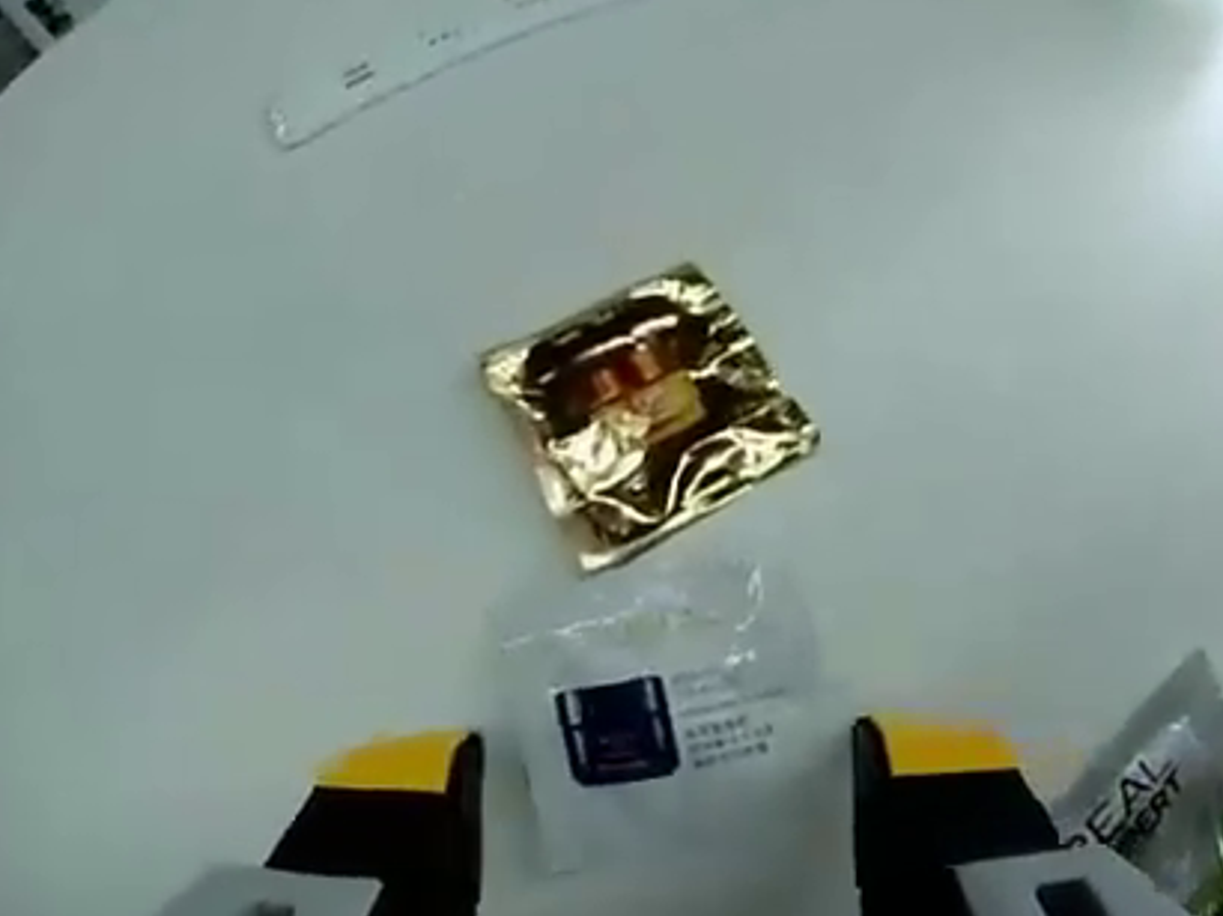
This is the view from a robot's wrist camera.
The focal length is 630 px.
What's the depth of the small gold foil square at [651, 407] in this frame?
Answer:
0.151m.
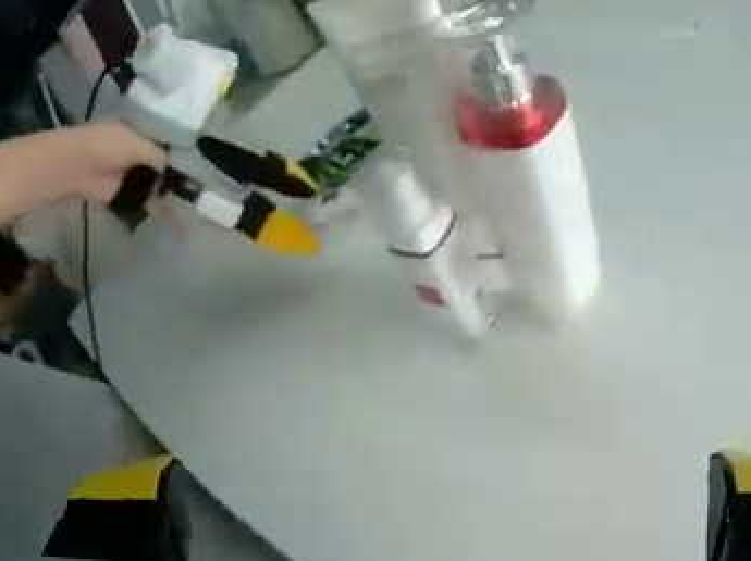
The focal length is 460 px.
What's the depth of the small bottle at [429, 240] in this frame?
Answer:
0.198m.
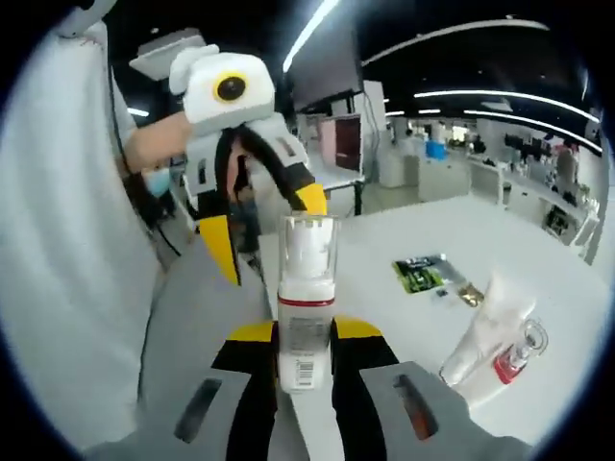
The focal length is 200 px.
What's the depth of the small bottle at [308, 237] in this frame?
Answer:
0.085m.
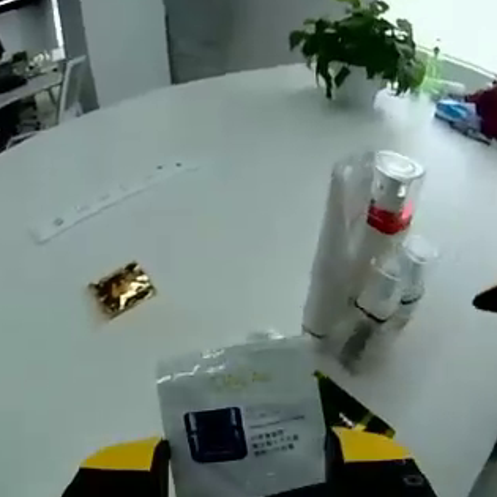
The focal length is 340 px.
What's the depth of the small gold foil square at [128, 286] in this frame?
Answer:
0.360m.
